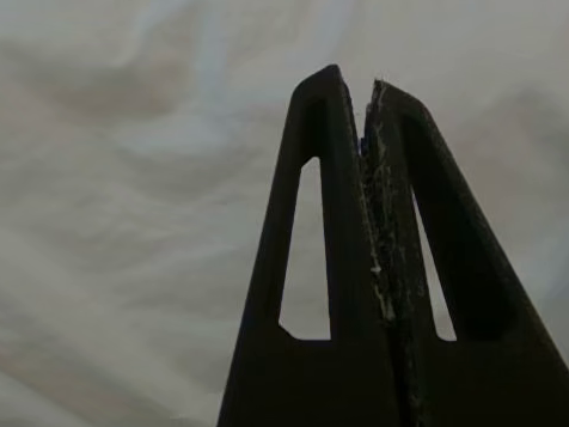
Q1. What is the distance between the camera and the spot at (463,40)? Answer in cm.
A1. 33.5cm.

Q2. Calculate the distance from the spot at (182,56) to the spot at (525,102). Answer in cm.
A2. 15.4cm.

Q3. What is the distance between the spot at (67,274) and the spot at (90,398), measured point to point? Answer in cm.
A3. 5.5cm.

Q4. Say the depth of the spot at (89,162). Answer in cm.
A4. 35.6cm.

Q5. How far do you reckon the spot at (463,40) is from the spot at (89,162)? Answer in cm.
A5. 17.8cm.

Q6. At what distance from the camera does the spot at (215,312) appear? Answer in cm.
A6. 35.1cm.

